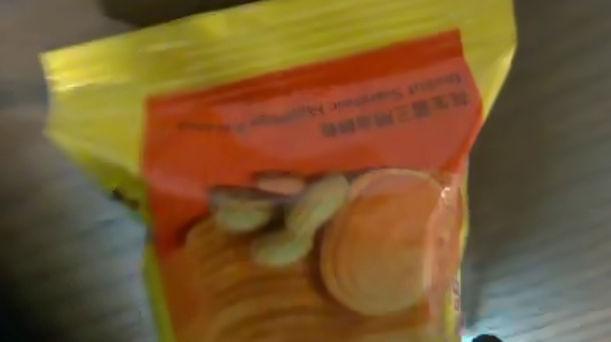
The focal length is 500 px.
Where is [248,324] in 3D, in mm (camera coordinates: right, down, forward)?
(-7, 19, 61)

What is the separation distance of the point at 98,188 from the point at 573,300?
0.305ft

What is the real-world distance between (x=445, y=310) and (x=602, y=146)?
4.6cm

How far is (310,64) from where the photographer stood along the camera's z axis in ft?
0.20

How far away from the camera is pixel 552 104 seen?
0.267ft

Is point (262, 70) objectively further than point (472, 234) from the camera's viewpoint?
No

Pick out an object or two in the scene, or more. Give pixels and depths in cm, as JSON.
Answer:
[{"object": "packet", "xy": [307, 209], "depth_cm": 5.9}]

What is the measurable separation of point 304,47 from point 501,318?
69 mm

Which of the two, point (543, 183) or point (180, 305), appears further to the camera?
point (543, 183)

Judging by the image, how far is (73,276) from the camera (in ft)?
0.33

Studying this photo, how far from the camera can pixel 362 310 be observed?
60 millimetres

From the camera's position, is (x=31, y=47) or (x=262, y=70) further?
(x=31, y=47)

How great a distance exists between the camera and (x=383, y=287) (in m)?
0.06

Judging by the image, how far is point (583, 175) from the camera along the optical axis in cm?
8.5

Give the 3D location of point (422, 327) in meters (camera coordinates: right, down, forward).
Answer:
(0.014, 0.019, 0.059)

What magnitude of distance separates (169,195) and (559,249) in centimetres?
7.1

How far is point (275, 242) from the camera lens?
0.06 meters

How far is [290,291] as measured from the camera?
0.06 m
